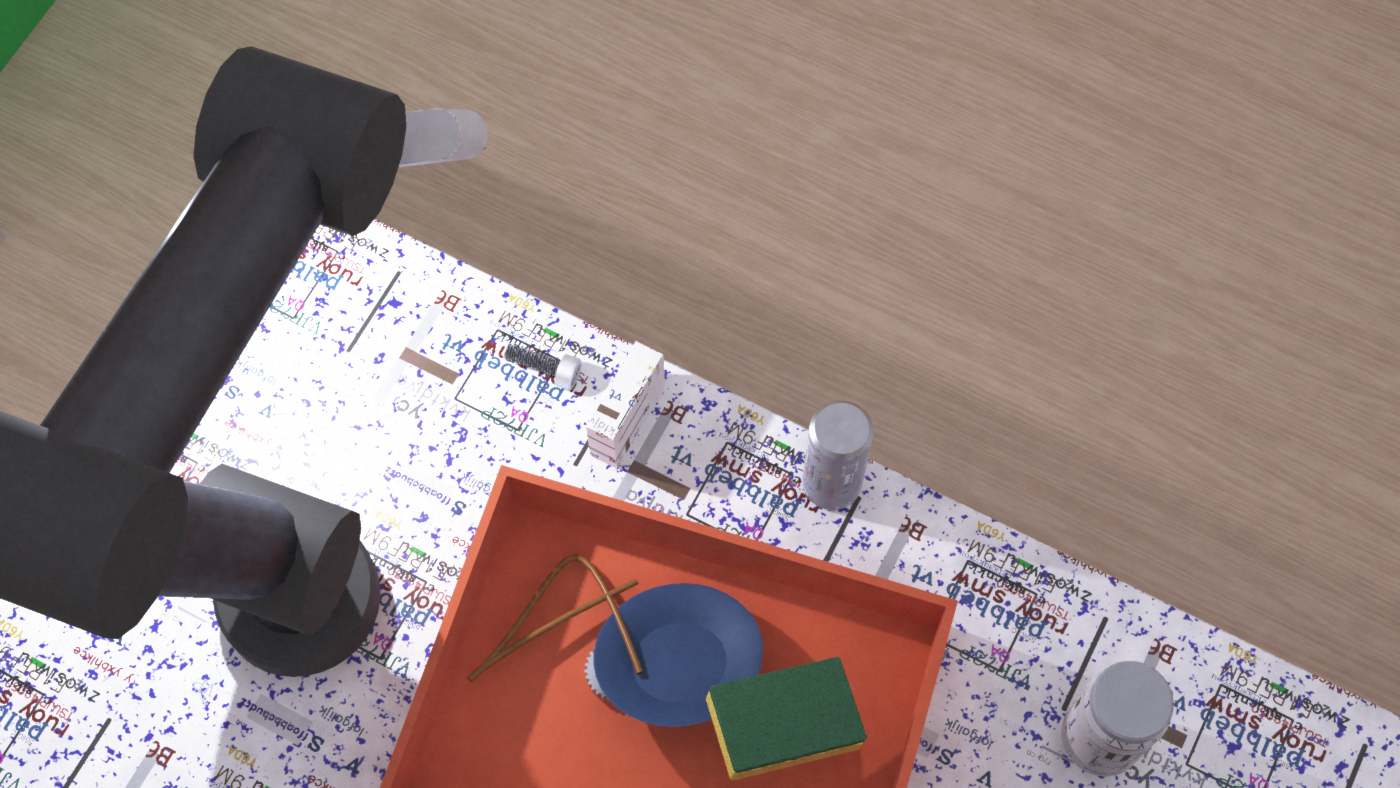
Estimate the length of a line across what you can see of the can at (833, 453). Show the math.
True size ≈ 5.2 cm
Edges: (806, 448), (867, 461)
Size in pixels = √((867 − 806)² + (461 − 448)²) = 62 px
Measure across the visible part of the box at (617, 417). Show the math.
True size ≈ 10.7 cm
Edges: (595, 457), (656, 351)
Size in pixels = √((656 − 595)² + (457 − 351)²) = 122 px
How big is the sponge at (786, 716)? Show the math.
True size ≈ 11.6 cm
Edges: (717, 734), (854, 700)
Size in pixels = √((854 − 717)² + (734 − 700)²) = 141 px
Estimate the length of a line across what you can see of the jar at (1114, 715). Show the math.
True size ≈ 6.9 cm
Edges: (1086, 687), (1148, 749)
Size in pixels = √((1148 − 1086)² + (749 − 687)²) = 88 px
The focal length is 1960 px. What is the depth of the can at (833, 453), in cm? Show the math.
Depth = focal length × true size / size in pixels = 1960 × 5.2 / 62 = 164.4 cm
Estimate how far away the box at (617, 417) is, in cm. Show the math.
Depth = focal length × true size / size in pixels = 1960 × 10.7 / 122 = 171.9 cm
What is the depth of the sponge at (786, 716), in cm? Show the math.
Depth = focal length × true size / size in pixels = 1960 × 11.6 / 141 = 161.2 cm
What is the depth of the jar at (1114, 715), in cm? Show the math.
Depth = focal length × true size / size in pixels = 1960 × 6.9 / 88 = 153.7 cm
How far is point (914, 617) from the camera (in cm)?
166.5
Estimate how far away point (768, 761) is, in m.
1.549
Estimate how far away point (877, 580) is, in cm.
162.1
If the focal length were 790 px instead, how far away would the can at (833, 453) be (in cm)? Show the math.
Depth = focal length × true size / size in pixels = 790 × 5.2 / 62 = 66.3 cm
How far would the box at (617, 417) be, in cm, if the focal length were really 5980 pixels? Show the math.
Depth = focal length × true size / size in pixels = 5980 × 10.7 / 122 = 524.5 cm
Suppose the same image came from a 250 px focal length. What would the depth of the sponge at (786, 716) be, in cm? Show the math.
Depth = focal length × true size / size in pixels = 250 × 11.6 / 141 = 20.6 cm
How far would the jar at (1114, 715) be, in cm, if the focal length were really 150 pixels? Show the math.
Depth = focal length × true size / size in pixels = 150 × 6.9 / 88 = 11.8 cm
